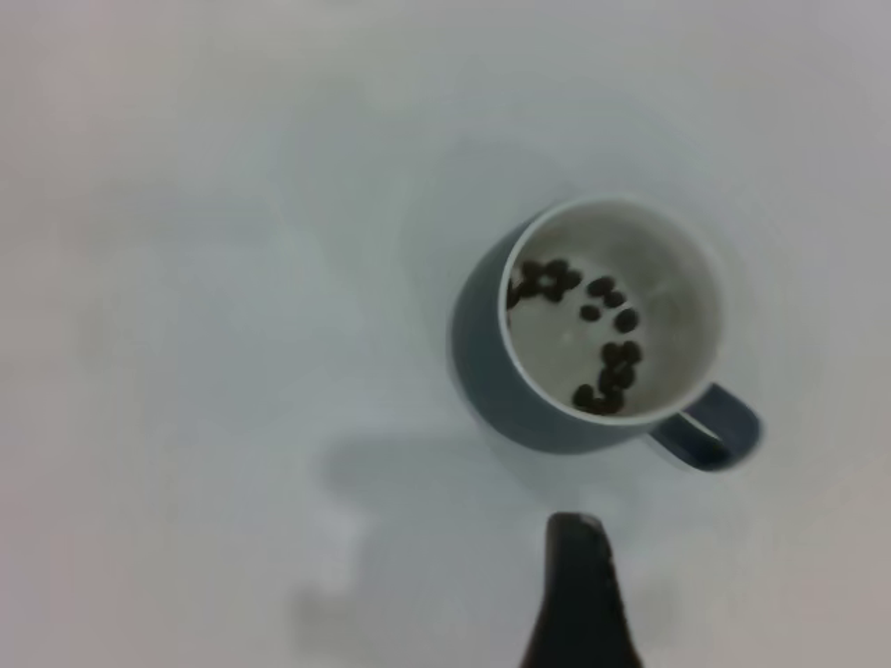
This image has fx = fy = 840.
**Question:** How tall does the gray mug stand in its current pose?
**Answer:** Roughly 8.7 centimetres.

